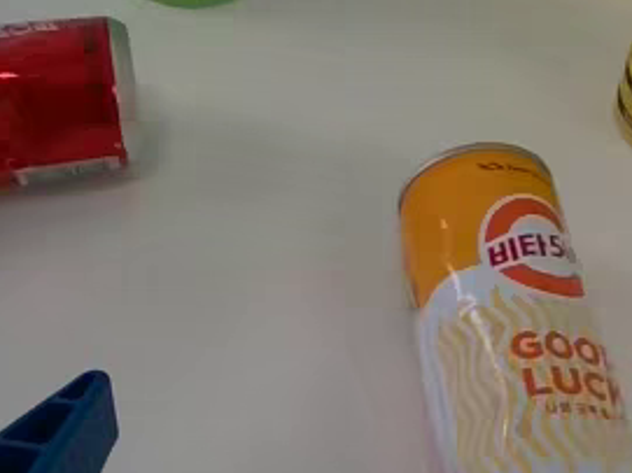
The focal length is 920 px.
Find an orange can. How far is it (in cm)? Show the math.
Pixel: (523, 404)
Edges: (431, 416), (617, 386)
Size in the image = √((617 − 431)² + (416 − 386)²) = 188 px
Real size ≈ 4.9 cm
Depth = focal length × real size / size in the image = 920 × 4.9 / 188 = 24.0 cm
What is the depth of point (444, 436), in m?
0.234
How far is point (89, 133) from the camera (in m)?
0.296
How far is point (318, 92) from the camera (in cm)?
37.2
